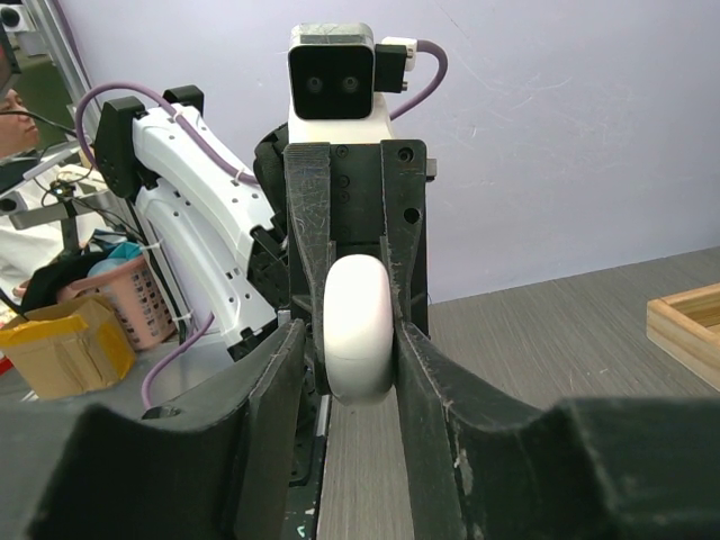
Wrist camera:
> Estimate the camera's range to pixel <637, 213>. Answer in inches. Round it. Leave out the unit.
29
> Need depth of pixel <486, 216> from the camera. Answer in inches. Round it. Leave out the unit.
29
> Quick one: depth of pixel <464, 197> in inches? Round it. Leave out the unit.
29
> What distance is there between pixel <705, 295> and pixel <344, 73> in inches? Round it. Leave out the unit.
21
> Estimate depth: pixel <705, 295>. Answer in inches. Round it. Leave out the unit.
20
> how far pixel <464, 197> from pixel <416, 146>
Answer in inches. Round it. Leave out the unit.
21
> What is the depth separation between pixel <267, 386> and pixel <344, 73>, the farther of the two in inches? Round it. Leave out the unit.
5
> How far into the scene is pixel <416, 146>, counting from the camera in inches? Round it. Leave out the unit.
8
